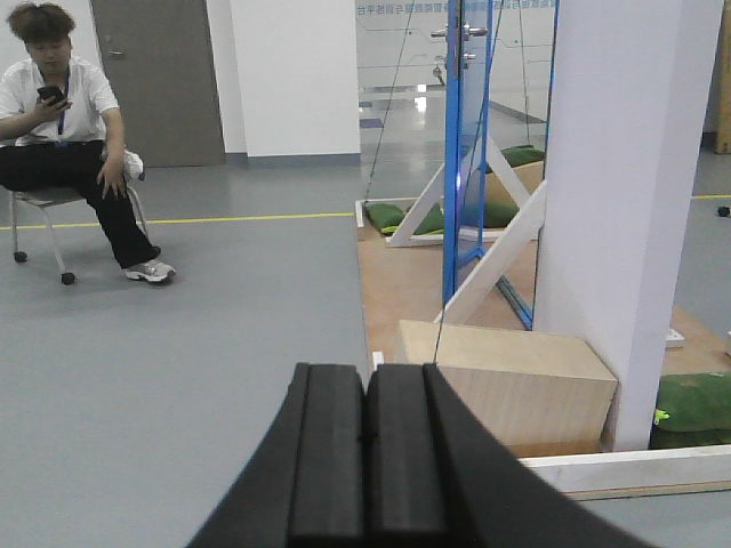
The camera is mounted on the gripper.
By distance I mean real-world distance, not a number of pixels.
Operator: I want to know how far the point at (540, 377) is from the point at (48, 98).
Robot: 2.10 m
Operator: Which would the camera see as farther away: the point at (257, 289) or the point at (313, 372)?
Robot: the point at (257, 289)
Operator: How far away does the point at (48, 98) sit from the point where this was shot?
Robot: 2.24 m
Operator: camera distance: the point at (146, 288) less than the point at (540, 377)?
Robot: no
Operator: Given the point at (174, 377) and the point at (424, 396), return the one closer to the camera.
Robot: the point at (424, 396)
